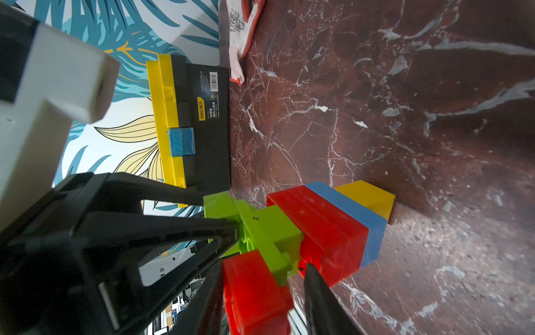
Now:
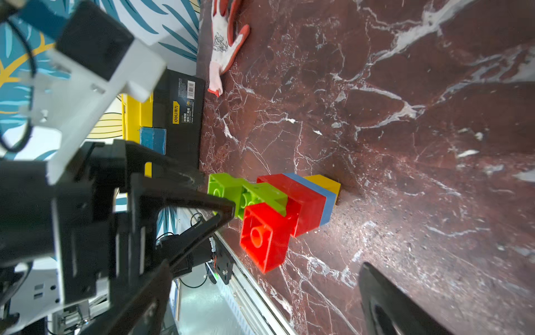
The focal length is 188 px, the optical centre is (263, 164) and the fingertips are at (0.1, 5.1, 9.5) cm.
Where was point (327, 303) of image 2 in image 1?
out of view
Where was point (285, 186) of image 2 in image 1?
[303, 212]
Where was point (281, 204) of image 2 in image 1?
[282, 252]
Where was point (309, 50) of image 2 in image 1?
[344, 2]
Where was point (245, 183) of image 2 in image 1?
[244, 209]
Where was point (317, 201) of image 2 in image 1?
[352, 239]
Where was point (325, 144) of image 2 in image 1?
[373, 141]
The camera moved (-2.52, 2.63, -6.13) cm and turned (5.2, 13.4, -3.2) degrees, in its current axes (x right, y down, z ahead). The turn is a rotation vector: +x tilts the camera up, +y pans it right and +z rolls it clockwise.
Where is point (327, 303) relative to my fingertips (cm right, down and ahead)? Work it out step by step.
In image 1: out of view, so can't triangulate
Depth ≈ 25.9 cm
Right of the camera ≈ 8.8 cm
Down from the camera ≈ 17.9 cm
Offset = (right, down, depth) − fingertips = (8.8, 17.9, 25.9) − (0.1, 5.1, 9.5) = (8.7, 12.8, 16.4) cm
Between the fingers? no
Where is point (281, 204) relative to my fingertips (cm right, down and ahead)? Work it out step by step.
In image 1: (282, 252)
Lens distortion: small
Without the rotation = (282, 252) rotated by (-5.2, -13.4, 3.2) degrees = (232, 274)
Disparity in y = 274 − 204 = 70 px
Pixels from centre = 274 − 164 = 110 px
Depth = (focal length × move down − pixels from centre × move ahead) / disparity = (188 × 2.63 − 110 × (-6.13)) / 70 = (494.44 − (-674.3)) / 70 = 1168.74 / 70 = 16.7 cm
Right of the camera ≈ 1.6 cm
Down from the camera ≈ 3.3 cm
Offset = (right, down, depth) − fingertips = (1.6, 3.3, 16.7) − (0.1, 5.1, 9.5) = (1.5, -1.8, 7.2) cm
Between the fingers? no
